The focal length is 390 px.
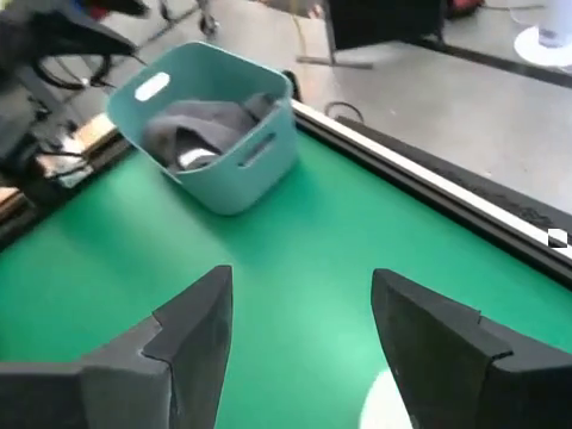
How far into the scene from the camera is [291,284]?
455 millimetres

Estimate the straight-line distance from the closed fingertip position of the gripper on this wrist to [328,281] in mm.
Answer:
344

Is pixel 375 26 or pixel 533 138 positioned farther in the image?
pixel 375 26

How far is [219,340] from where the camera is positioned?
0.281ft

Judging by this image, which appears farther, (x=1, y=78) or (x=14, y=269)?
(x=1, y=78)

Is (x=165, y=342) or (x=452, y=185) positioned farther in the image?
(x=452, y=185)

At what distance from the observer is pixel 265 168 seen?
1.650 feet

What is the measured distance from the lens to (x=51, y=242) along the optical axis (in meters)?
0.607

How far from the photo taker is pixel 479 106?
173.4 cm

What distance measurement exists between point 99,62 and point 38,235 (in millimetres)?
1015

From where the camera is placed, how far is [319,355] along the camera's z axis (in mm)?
398

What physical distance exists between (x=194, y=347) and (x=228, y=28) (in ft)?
10.033

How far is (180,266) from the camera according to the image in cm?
51.2

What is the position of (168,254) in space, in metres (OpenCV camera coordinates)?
(-0.164, 0.056, 0.531)

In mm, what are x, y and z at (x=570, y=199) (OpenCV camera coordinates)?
(975, -51, 1368)

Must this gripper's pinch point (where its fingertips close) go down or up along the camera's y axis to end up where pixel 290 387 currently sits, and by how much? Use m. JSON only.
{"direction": "down", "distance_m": 0.155}

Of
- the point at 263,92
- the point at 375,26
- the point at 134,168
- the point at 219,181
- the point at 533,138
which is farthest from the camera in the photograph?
the point at 375,26

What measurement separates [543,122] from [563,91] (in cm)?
19.8

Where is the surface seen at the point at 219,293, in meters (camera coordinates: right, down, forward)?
(-0.015, 0.018, 0.085)

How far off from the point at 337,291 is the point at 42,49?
1.225ft

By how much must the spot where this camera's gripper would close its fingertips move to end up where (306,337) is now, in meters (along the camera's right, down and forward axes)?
(0.017, 0.112, 0.303)

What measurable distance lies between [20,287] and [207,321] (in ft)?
2.074

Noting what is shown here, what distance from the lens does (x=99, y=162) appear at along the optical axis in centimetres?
68.9

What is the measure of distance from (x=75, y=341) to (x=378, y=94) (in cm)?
178.9

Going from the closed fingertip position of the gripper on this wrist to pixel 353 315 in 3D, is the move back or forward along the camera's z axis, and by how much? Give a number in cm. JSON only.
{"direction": "forward", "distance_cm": 30.5}

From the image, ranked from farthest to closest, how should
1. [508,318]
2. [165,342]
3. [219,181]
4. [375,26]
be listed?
1. [375,26]
2. [219,181]
3. [508,318]
4. [165,342]

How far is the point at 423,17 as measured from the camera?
2005 millimetres
